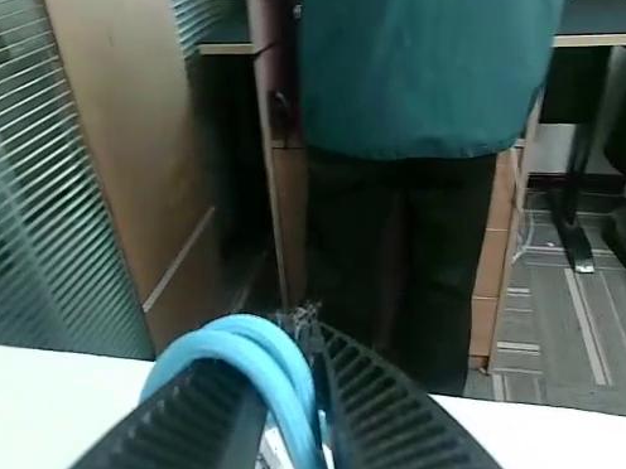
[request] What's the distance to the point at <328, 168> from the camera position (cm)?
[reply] Approx. 93.8 cm
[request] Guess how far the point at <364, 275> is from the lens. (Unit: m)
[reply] Approx. 1.053 m
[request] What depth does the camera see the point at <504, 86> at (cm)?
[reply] Approx. 80.5 cm
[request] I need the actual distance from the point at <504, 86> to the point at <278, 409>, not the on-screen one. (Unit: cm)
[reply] Approx. 78.4 cm
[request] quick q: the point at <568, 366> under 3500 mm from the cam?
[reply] Yes
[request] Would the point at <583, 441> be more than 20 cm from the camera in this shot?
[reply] Yes
